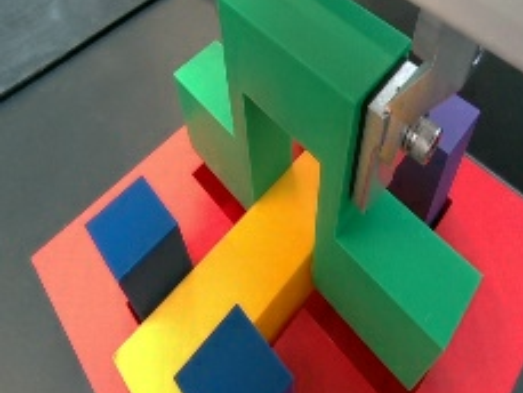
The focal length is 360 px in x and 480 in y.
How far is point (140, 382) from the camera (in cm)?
14.9
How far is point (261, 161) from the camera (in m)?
0.179
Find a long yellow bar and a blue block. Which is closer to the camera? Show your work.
Long yellow bar: pixel (263, 266), depth ~ 17.2 cm
Blue block: pixel (138, 236), depth ~ 15.2 cm
Compare the depths: 15.2 < 17.2
Answer: blue block
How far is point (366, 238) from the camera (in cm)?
14.7
